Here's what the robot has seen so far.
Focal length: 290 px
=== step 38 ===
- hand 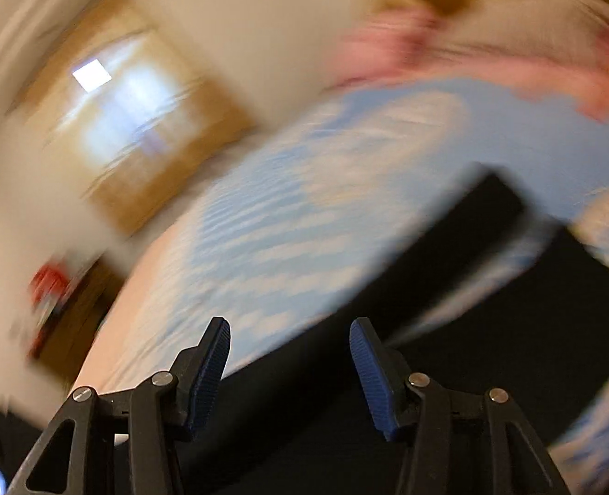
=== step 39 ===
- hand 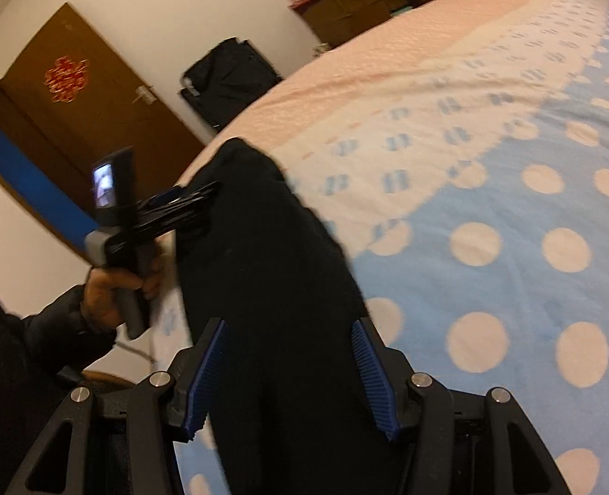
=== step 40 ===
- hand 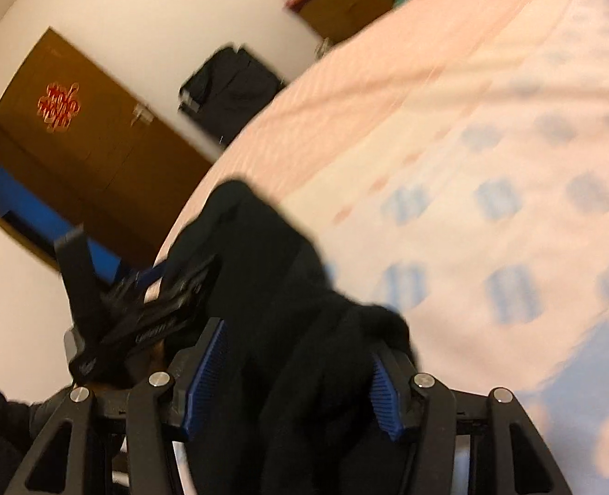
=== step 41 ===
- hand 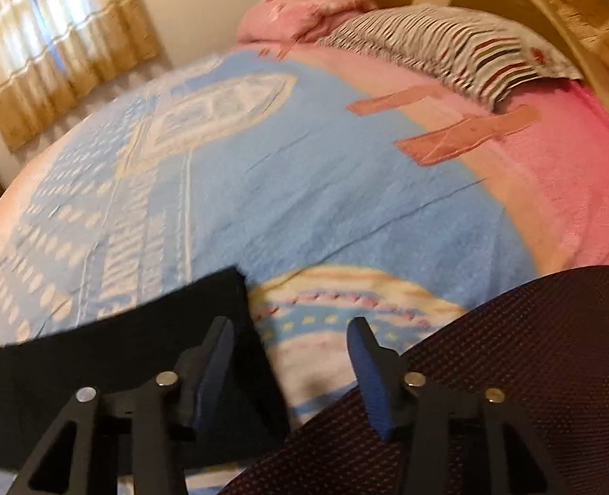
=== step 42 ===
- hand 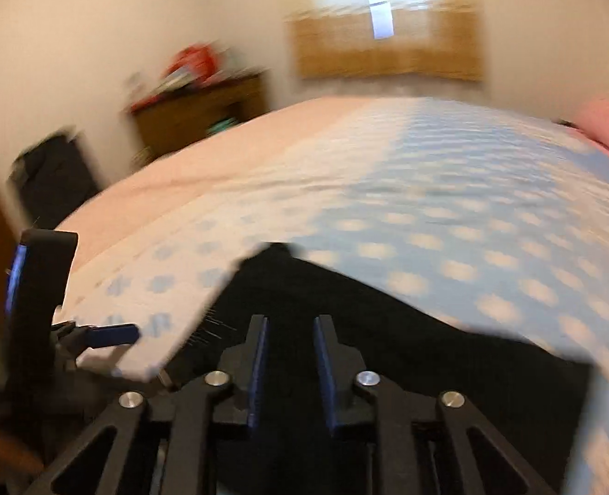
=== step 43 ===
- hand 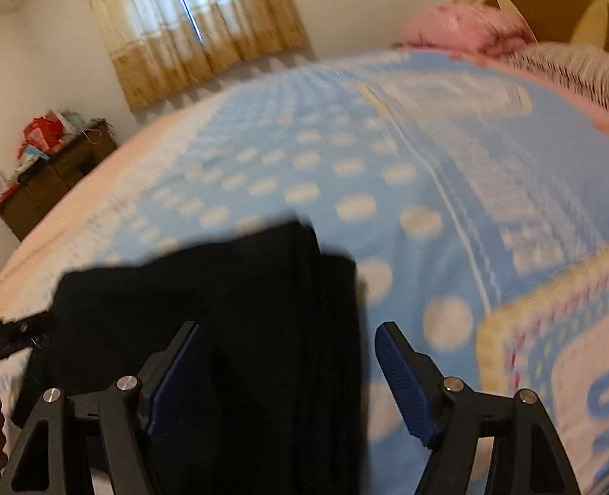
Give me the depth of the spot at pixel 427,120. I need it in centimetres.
32.5 cm

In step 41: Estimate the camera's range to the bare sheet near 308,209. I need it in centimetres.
25.5 cm

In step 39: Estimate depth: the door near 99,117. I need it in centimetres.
136.3 cm

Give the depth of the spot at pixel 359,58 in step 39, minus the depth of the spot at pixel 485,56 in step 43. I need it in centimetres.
-20.7 cm

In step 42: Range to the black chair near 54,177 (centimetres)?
123.7 cm

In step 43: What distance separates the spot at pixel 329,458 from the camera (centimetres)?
9.1 cm

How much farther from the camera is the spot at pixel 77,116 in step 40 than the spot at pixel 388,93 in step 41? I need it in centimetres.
81.2 cm

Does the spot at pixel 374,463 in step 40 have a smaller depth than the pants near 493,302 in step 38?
yes

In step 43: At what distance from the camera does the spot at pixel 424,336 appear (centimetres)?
13.4 cm

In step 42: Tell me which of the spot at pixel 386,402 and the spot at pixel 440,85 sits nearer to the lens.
the spot at pixel 386,402

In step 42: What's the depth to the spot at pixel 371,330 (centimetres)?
19.6 cm

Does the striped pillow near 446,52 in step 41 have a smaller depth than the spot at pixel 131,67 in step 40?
yes

